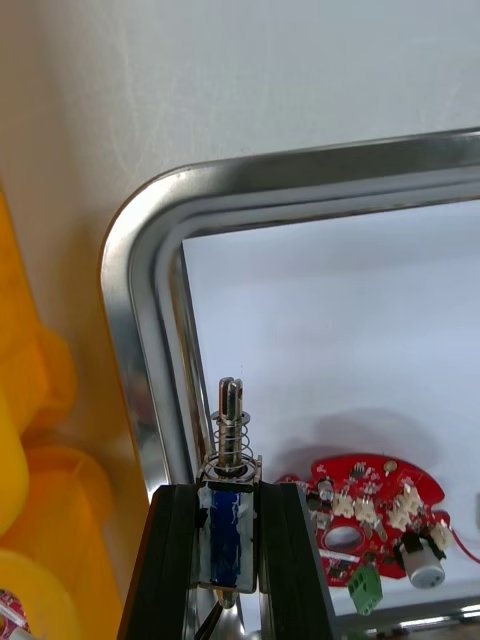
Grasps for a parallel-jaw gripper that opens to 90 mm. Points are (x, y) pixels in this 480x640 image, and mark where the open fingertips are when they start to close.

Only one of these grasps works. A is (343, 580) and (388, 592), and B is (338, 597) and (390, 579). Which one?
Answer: A

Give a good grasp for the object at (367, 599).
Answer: [[342, 578], [388, 596]]

